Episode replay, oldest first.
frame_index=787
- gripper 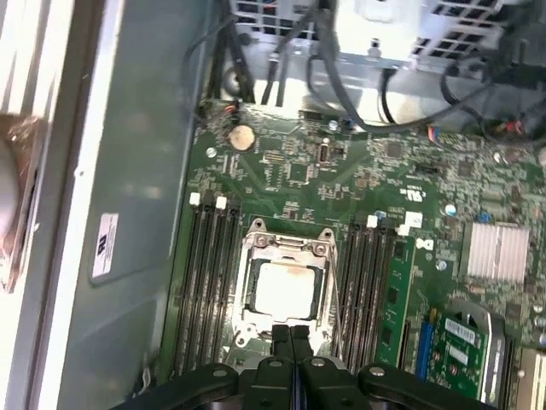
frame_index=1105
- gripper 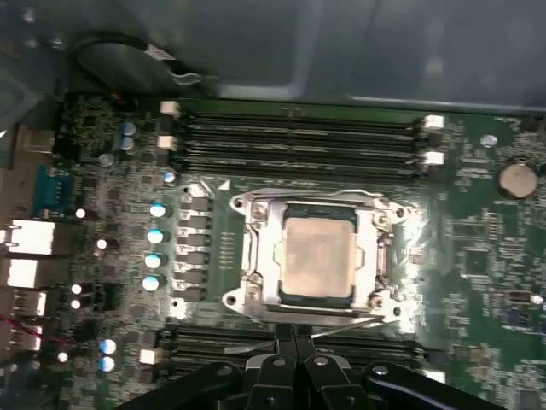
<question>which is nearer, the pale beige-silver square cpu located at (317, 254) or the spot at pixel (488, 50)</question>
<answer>The spot at pixel (488, 50).</answer>
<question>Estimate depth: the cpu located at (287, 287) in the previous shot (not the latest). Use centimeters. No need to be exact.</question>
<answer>26cm.</answer>
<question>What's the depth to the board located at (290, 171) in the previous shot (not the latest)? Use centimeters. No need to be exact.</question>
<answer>27cm.</answer>
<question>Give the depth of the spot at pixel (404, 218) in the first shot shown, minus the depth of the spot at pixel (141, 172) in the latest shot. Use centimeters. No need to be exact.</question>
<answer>7cm.</answer>
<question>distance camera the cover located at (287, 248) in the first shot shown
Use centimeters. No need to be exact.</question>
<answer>26cm.</answer>
